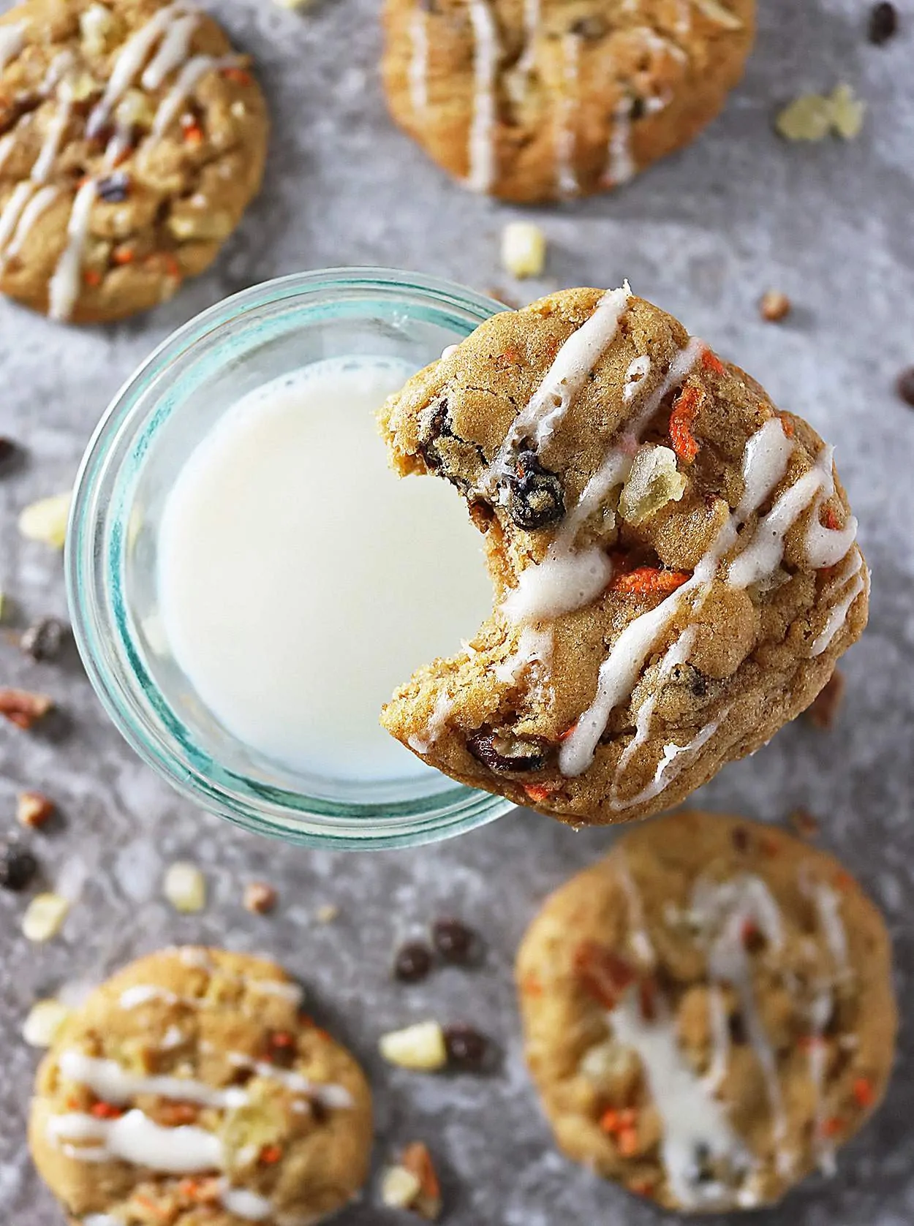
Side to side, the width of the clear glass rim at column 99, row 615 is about 8 cm.
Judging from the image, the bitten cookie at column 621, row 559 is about 6 cm long.
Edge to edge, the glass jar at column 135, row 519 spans 8 cm.
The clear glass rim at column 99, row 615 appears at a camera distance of 29 cm.
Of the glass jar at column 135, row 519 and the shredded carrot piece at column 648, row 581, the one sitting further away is the glass jar.
